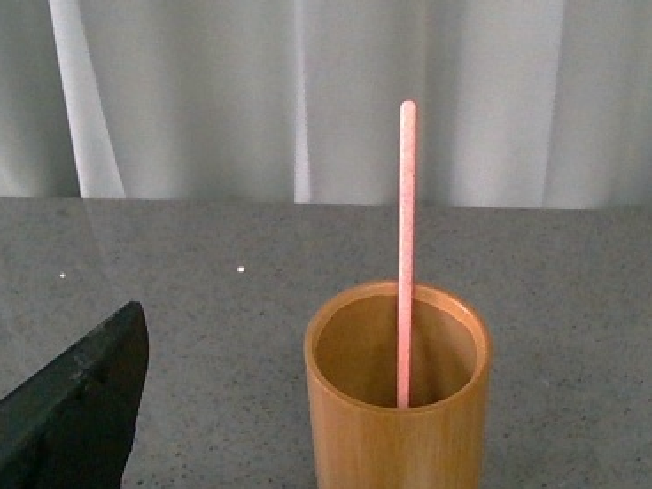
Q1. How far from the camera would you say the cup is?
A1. 0.296 m

